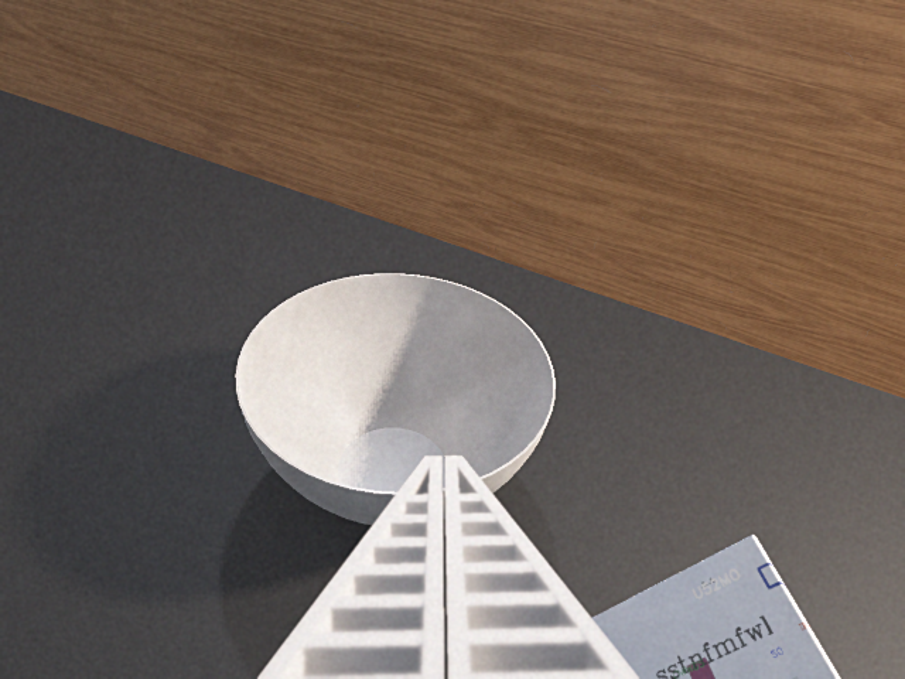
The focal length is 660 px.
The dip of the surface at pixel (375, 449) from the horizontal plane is 0 deg.
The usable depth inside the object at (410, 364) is 9.4 cm.
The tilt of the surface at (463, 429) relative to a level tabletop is 49 deg.
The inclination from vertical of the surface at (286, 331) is 14 deg.
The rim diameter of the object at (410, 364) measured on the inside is 17.5 cm.
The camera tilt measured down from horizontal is 40 deg.
